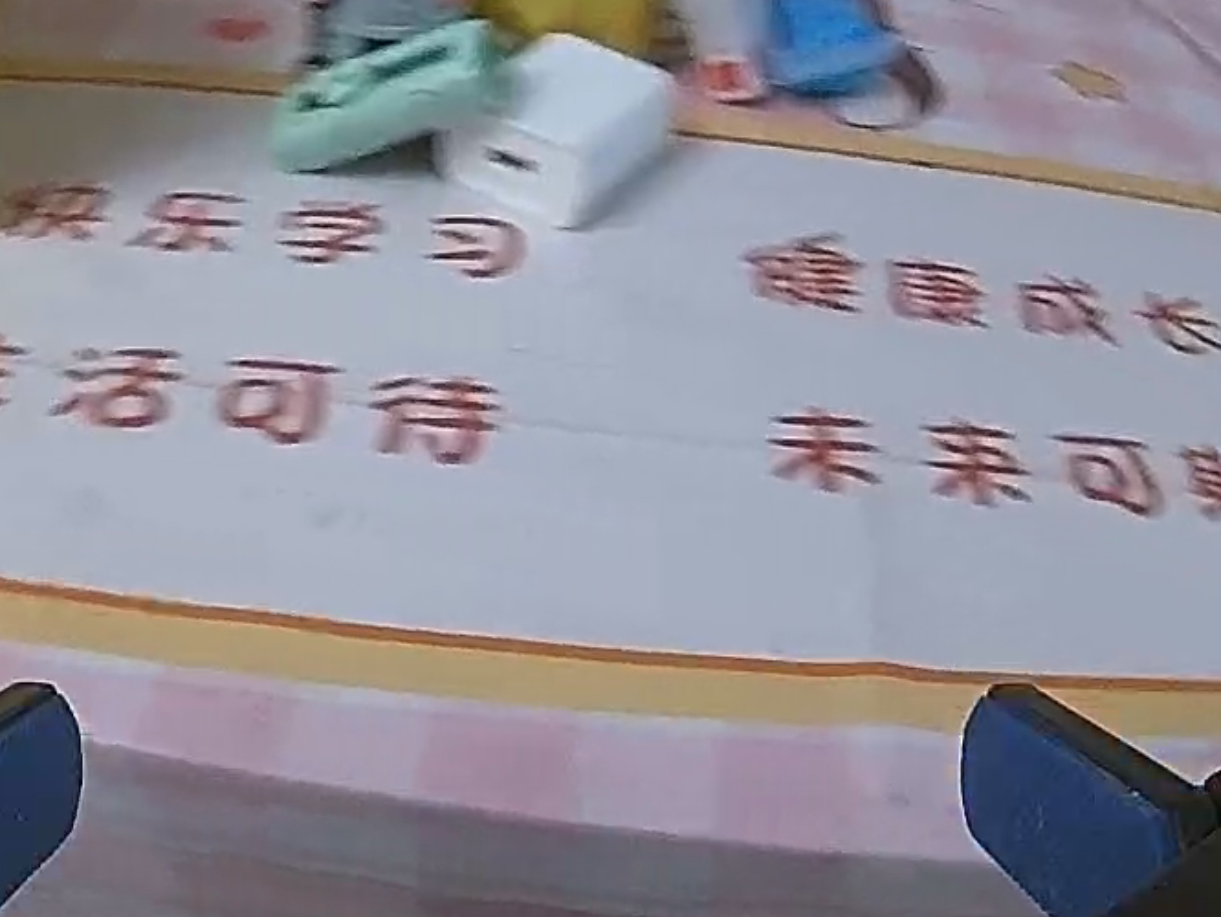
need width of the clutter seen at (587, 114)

5.5 cm

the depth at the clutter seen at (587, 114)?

35.9 cm

